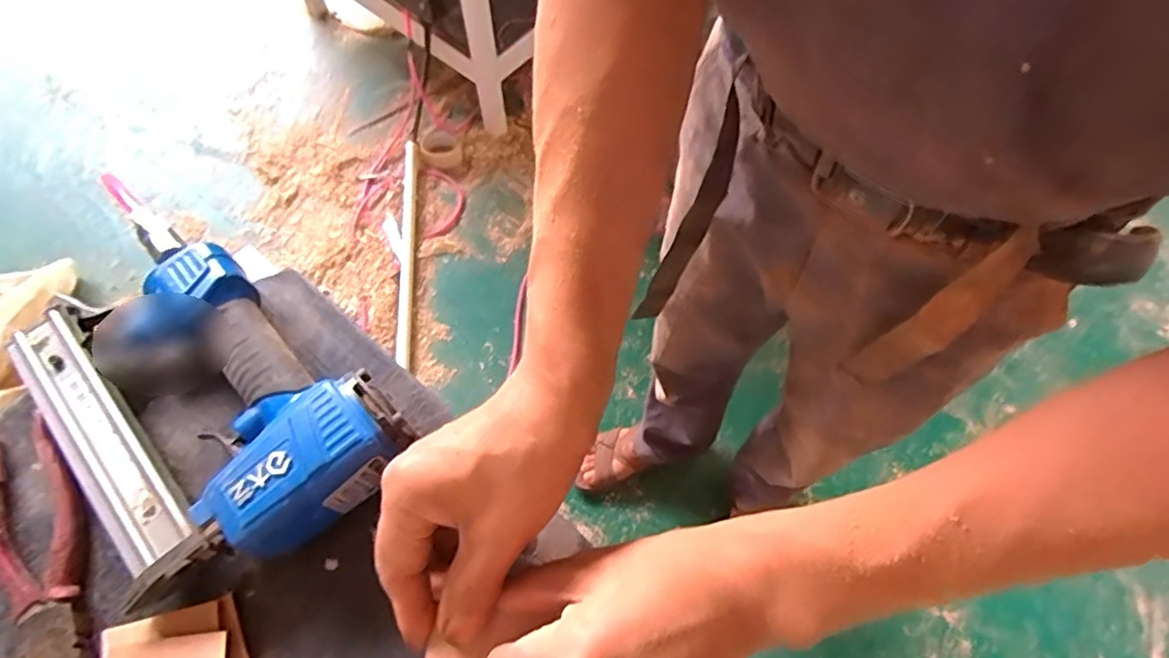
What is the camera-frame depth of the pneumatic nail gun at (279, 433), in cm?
36.6
